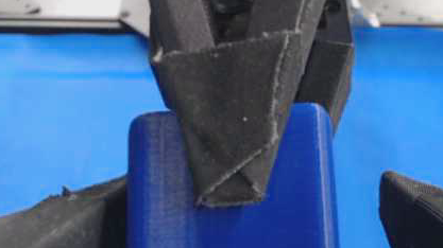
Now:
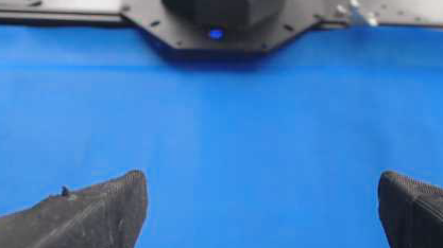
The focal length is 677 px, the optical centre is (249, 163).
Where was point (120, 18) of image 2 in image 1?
[119, 24]
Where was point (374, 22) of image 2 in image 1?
[376, 23]
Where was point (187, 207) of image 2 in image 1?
hidden
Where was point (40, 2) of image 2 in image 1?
[39, 10]
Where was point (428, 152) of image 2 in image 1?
[432, 153]
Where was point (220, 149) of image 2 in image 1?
hidden
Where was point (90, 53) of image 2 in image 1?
[89, 59]
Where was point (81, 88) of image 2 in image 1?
[79, 95]
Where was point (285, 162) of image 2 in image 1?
hidden
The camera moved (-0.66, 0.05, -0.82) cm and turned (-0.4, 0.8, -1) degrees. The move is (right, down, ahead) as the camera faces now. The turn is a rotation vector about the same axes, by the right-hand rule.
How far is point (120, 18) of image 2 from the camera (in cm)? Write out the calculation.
Match in image 1: (119, 24)
Lens distortion: small
With the camera's turn undone = (119, 24) rotated by (0.4, -0.8, 1) degrees = (111, 16)
Parallax in x = 111 - 120 = -9 px, too small to triangulate
Estimated depth ~ 64.3 cm
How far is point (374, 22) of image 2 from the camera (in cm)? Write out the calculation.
Match in image 1: (376, 23)
Lens distortion: small
With the camera's turn undone = (376, 23) rotated by (0.4, -0.8, 1) degrees = (369, 21)
Parallax in x = 369 - 374 = -5 px, too small to triangulate
Estimated depth ~ 64.9 cm
